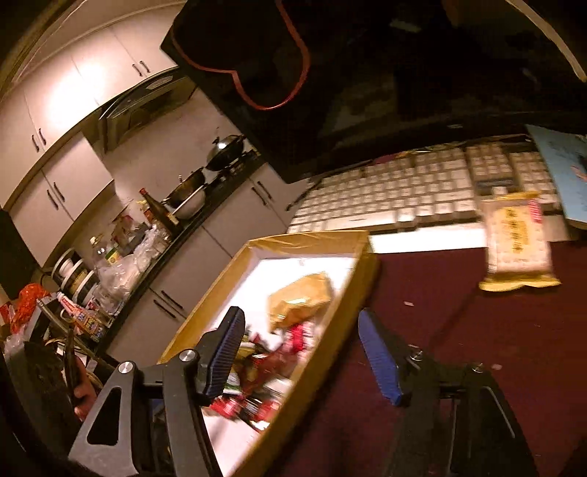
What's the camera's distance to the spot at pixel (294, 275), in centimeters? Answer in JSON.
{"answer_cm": 31.5}
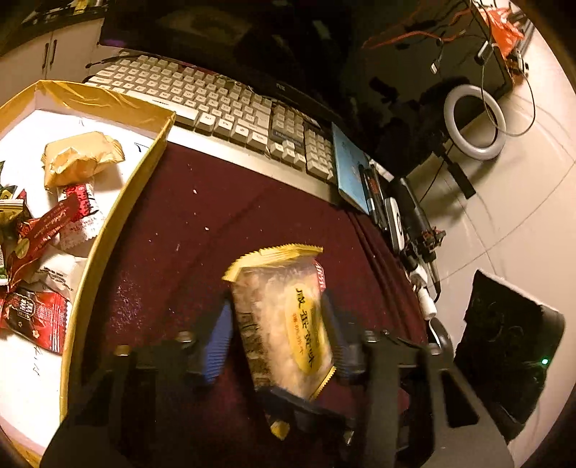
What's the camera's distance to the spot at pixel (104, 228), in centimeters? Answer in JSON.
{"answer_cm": 9.4}
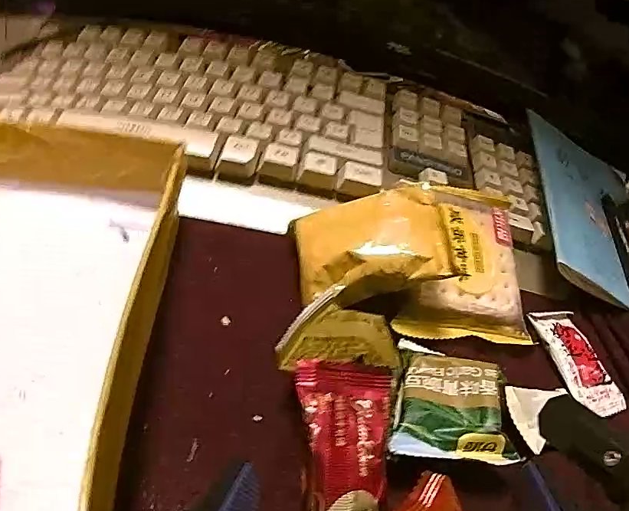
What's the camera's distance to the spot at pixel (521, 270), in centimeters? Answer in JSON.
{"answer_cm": 28.7}
